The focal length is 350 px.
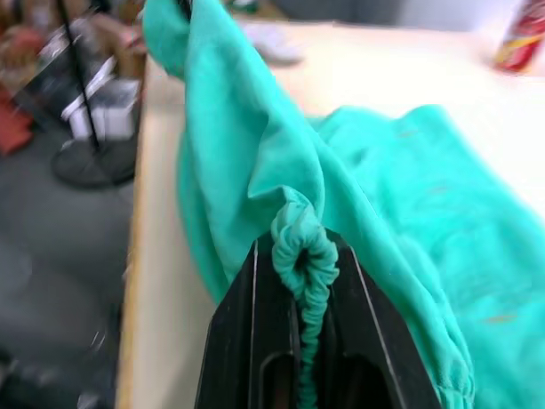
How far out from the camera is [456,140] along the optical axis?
330mm

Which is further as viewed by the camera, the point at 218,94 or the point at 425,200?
the point at 425,200

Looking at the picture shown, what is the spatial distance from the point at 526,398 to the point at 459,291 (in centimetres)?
5.4

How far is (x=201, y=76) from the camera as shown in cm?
15.9

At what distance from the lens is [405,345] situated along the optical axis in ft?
0.197

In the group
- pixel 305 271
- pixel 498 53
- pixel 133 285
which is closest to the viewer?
pixel 305 271

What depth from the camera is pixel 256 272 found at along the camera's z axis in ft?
0.228

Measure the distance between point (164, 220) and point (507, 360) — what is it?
0.662 feet

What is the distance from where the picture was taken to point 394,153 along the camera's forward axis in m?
0.304

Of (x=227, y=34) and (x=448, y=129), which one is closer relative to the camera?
(x=227, y=34)

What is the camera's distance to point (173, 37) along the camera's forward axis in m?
0.274

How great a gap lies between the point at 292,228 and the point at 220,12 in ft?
0.518

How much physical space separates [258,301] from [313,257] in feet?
0.045

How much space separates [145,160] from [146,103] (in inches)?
3.98

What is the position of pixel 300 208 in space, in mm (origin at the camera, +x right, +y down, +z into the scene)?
(6, 1, 79)

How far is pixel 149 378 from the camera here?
0.157m

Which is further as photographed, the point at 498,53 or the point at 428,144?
the point at 498,53

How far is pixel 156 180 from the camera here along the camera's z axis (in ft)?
0.878

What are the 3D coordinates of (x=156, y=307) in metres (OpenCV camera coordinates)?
(-0.060, 0.053, 0.183)

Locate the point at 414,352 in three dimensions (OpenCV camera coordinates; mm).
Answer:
(24, 25, 60)

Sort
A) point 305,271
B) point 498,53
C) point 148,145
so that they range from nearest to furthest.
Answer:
point 305,271 → point 148,145 → point 498,53

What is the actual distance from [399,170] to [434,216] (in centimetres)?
6.2

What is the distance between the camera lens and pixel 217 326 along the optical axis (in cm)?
6.3
